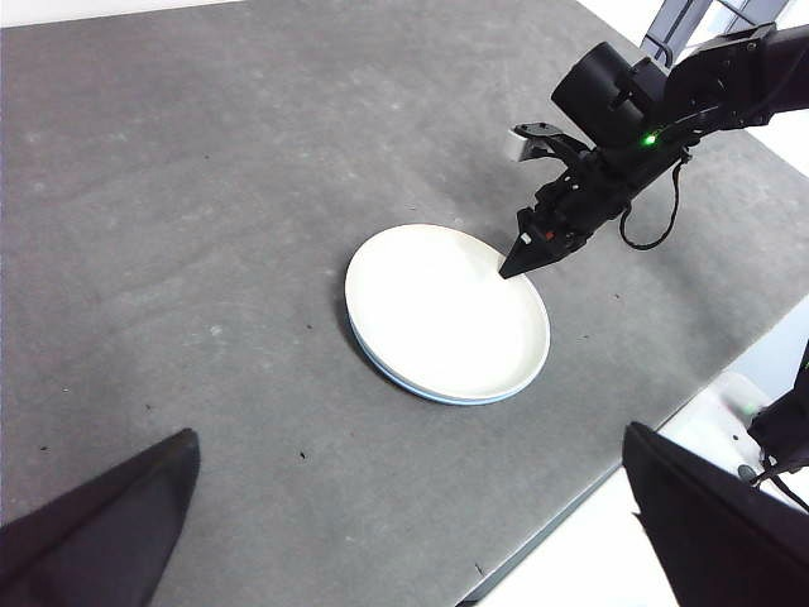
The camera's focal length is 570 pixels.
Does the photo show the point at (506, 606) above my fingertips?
no
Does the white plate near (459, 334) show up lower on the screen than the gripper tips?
no
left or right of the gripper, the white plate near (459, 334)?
right
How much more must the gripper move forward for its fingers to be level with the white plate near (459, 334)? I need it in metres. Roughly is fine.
0.40
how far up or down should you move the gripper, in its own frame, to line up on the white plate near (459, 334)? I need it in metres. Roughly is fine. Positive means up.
-0.15
